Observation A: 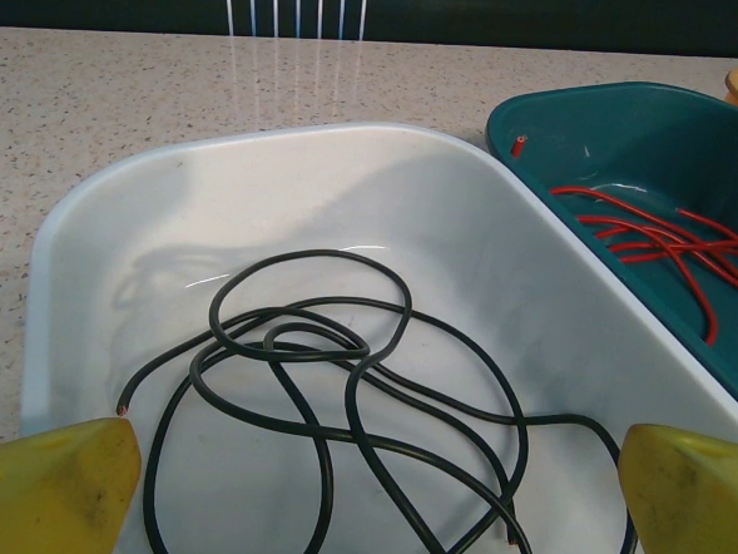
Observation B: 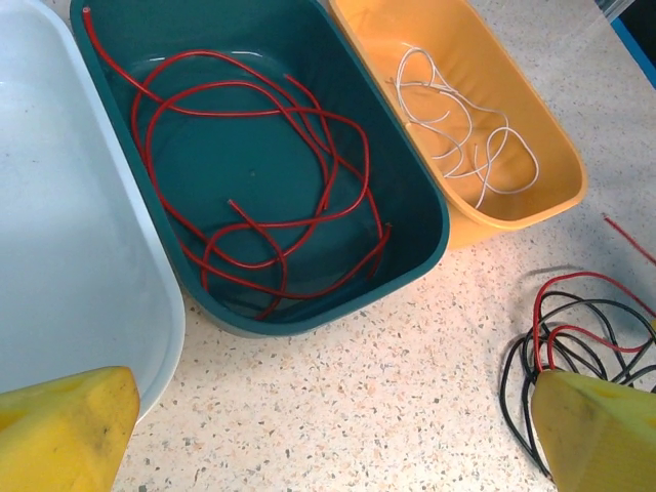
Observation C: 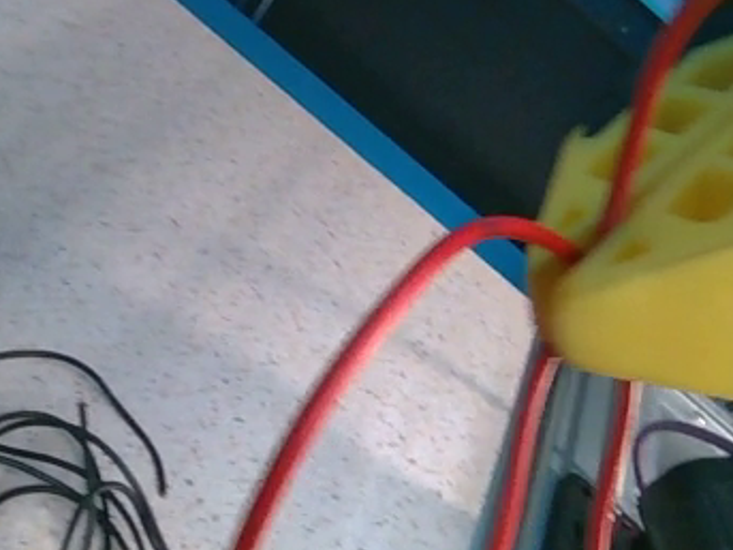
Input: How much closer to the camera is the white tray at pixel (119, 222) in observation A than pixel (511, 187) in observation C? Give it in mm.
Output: 549 mm
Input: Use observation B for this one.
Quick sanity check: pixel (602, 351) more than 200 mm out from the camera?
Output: yes
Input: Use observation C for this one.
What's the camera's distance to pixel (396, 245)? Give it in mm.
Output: 616 mm
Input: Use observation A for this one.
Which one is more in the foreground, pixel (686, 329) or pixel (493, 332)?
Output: pixel (686, 329)
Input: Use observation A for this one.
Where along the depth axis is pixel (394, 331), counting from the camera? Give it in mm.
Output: 208 mm
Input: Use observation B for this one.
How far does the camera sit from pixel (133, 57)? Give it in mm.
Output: 274 mm
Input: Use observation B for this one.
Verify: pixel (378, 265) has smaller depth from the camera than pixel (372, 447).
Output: no
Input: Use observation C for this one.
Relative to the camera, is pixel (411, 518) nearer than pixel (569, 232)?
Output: no
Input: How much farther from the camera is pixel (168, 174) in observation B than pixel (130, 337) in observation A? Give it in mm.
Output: 81 mm
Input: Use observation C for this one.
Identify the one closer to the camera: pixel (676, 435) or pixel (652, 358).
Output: pixel (652, 358)
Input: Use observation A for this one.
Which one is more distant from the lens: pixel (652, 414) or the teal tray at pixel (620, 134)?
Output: the teal tray at pixel (620, 134)
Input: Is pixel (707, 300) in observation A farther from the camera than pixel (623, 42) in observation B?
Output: no
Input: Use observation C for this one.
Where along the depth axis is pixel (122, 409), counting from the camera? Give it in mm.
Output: 389 mm
